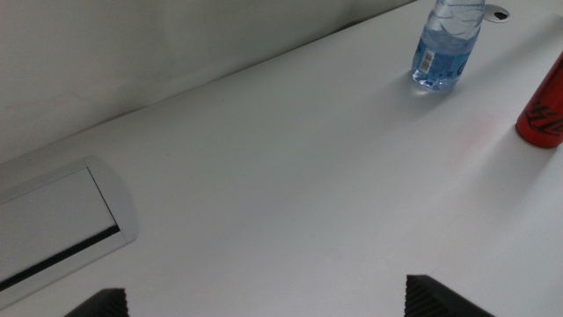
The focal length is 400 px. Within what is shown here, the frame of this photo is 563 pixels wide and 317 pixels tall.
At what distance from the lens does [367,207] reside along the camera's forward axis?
0.411 meters

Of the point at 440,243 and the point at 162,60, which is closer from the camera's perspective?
the point at 440,243

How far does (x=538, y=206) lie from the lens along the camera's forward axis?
410mm

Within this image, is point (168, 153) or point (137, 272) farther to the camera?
point (168, 153)

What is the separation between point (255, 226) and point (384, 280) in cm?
13.3

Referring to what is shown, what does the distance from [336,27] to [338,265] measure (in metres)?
0.380

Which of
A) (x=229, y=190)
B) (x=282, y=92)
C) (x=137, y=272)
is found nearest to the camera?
(x=137, y=272)

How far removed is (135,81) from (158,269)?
0.209 m

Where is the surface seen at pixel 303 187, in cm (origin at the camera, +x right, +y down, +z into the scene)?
(2.4, 3.1, 42.8)

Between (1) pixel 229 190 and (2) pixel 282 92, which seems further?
(2) pixel 282 92

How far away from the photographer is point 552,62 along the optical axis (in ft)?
1.780

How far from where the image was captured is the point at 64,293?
36.6cm

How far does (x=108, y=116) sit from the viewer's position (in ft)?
1.538

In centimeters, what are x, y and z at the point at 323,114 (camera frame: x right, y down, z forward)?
(5.2, -5.4, 49.0)

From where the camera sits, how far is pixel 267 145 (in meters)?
0.463

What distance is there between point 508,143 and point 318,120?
22.0 cm

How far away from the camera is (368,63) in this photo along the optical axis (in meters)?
0.545

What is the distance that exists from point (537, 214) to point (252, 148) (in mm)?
305

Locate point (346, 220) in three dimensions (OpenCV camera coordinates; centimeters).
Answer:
(6.5, 6.2, 40.3)

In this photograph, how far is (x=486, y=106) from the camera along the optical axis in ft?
1.619

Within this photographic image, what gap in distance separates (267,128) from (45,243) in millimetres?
260

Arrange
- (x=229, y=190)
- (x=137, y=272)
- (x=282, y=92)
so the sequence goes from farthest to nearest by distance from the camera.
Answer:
(x=282, y=92) > (x=229, y=190) > (x=137, y=272)

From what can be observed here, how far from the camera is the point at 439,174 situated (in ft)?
1.425
